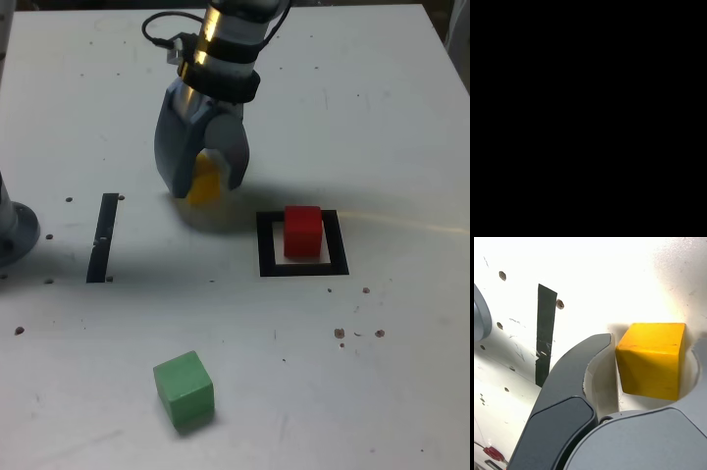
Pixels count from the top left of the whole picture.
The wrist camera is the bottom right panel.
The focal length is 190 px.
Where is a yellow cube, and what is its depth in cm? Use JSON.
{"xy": [653, 360], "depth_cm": 11.5}
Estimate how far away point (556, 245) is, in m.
0.142
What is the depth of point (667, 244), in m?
0.115
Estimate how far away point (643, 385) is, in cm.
12.7
